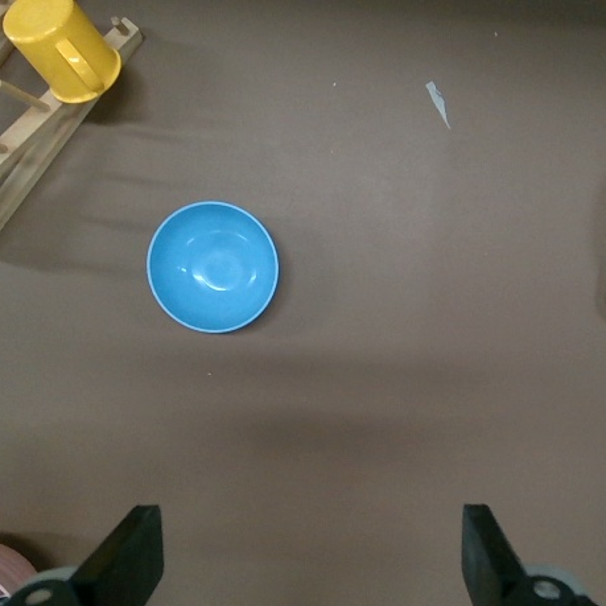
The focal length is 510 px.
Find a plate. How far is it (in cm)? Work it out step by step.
Location: (214, 267)
Opposite edges: (213, 201), (213, 332)
Span in the image = 332 − 201 = 131 px
Actual span ≈ 13.9 cm
Depth = focal length × actual span / span in the image = 510 × 13.9 / 131 = 54.1 cm
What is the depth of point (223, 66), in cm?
55.1
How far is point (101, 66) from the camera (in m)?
0.475
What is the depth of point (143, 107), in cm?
55.4
